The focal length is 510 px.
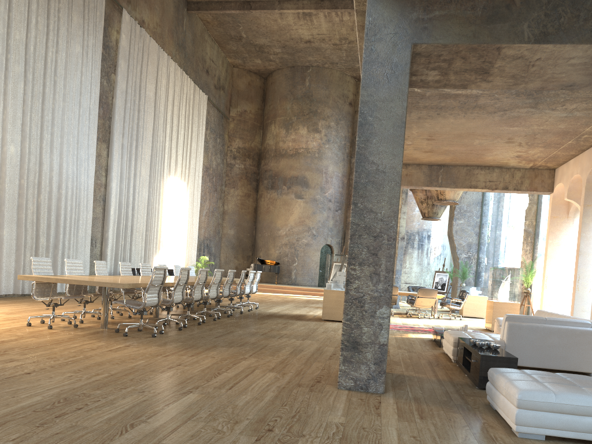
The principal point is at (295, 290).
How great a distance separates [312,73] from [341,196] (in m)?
6.34

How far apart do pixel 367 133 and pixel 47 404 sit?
3.55 meters

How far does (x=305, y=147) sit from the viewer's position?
26046mm

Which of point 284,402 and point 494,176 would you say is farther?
point 494,176

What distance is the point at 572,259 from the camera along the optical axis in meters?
24.0

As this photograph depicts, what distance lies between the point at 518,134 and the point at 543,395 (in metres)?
6.98

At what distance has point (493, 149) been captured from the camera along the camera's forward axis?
33.9 ft

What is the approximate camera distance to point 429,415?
416cm

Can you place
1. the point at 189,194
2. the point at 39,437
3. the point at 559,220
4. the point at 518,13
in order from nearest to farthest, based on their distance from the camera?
the point at 39,437 < the point at 518,13 < the point at 559,220 < the point at 189,194

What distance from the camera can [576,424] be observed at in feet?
11.9

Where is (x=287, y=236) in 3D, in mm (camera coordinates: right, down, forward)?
(-464, -2797, 26332)

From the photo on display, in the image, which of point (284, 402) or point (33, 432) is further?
point (284, 402)

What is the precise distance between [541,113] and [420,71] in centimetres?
375

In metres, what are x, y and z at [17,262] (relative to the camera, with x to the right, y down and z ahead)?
(-6.46, -0.65, 11.78)

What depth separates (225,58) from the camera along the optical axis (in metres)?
25.5

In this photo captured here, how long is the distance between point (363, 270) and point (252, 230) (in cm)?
2382

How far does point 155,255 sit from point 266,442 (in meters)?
16.6

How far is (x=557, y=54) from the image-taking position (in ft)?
15.4

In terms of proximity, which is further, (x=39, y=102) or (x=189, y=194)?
(x=189, y=194)

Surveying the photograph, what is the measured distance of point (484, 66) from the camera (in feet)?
16.5

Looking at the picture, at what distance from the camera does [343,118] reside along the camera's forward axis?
26619 millimetres

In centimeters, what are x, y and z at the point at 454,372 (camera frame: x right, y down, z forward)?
(194, 100, 621)

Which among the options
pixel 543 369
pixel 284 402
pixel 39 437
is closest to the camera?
pixel 39 437
